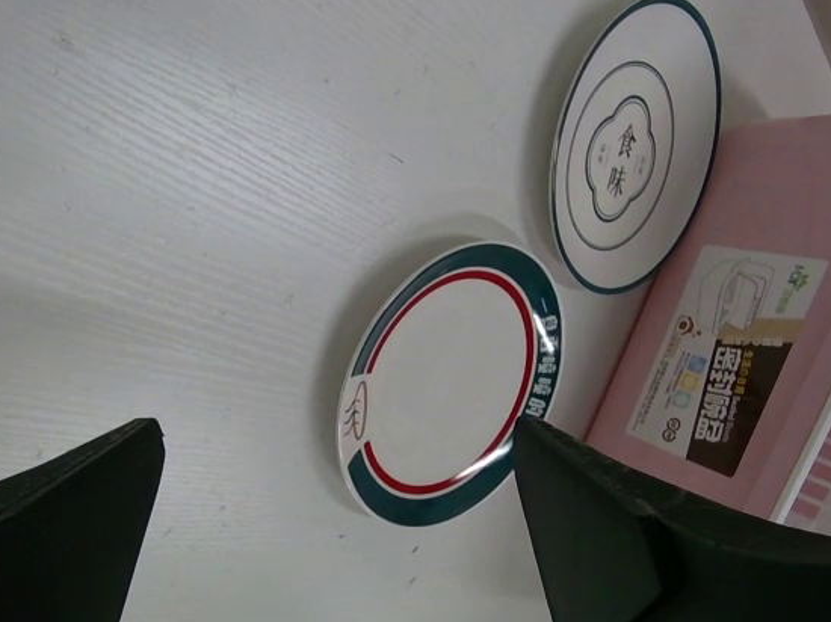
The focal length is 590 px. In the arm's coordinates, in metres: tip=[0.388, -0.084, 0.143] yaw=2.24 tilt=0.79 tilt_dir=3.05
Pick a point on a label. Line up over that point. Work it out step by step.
Label: at (747, 301)
Going straight down, the gripper lands at: (168, 321)
Gap right in the picture ~ 0.364 m
Gap up in the picture ~ -0.030 m, after correcting for the viewing angle (in raw pixels, the point is above the landing spot)
Picture right, in the arm's axes = (cos(yaw), sin(yaw)) = (cos(2.24), sin(2.24)) = (-0.620, 0.784)
Picture up, in the arm's axes = (-sin(yaw), cos(yaw)) = (-0.784, -0.620)
Move = gap right * picture right + gap up * picture up = 0.364 * (-0.620, 0.784) + (-0.030) * (-0.784, -0.620) = (-0.202, 0.304) m
Goal = tip + move = (0.388, -0.084) + (-0.202, 0.304) = (0.186, 0.220) m
Length of the move = sqrt((-0.202)**2 + 0.304**2) = 0.365 m
Lined up before the move (within 0.02 m)? 0.365 >= 0.02, so no
